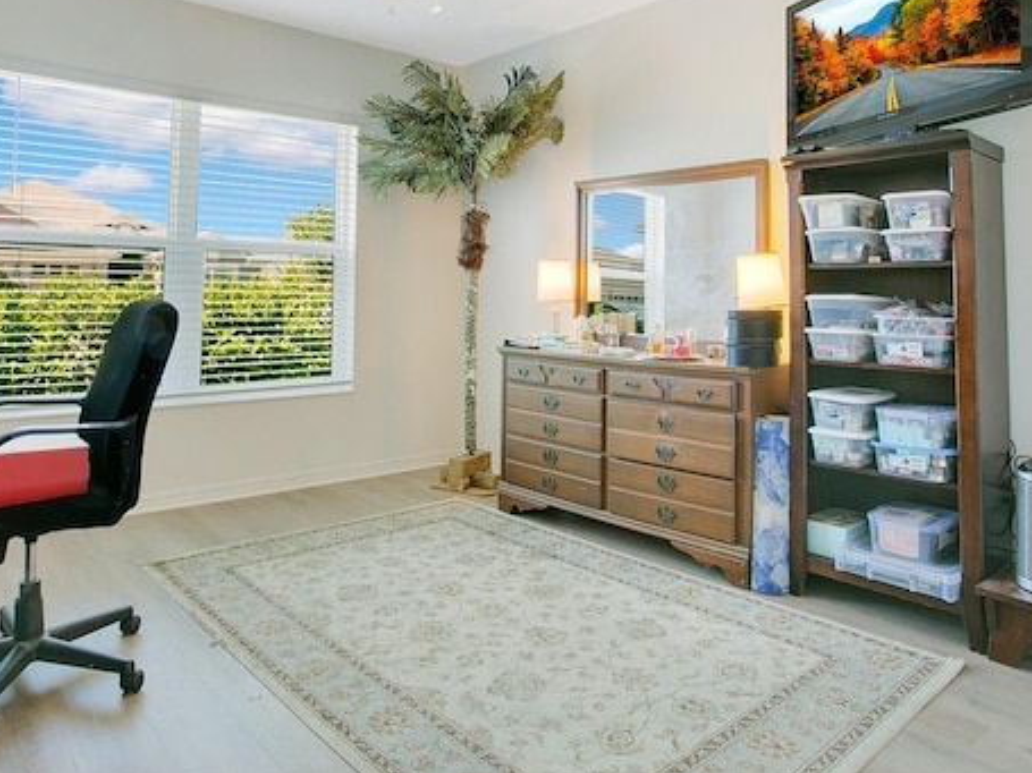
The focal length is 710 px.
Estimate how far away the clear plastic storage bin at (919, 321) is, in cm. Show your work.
Edges: (873, 319), (954, 325)
True size: about 28.6 cm
Size in the image = sqrt((954 - 873)^2 + (325 - 319)^2) = 81 px
Distance from the camera = focal length * true size / size in the image = 710 * 28.6 / 81 = 250.7 cm
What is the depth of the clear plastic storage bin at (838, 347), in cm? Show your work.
Edges: (808, 343), (873, 346)
True size: about 24.7 cm
Size in the image = sqrt((873 - 808)^2 + (346 - 343)^2) = 65 px
Distance from the camera = focal length * true size / size in the image = 710 * 24.7 / 65 = 269.8 cm
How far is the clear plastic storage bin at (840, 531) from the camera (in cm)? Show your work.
Edges: (805, 534), (867, 534)
True size: about 23.9 cm
Size in the image = 867 - 805 = 62 px
Distance from the camera = focal length * true size / size in the image = 710 * 23.9 / 62 = 273.7 cm
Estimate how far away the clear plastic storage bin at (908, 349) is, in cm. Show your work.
Edges: (873, 350), (953, 353)
True size: about 28.0 cm
Size in the image = sqrt((953 - 873)^2 + (353 - 350)^2) = 80 px
Distance from the camera = focal length * true size / size in the image = 710 * 28.0 / 80 = 248.5 cm
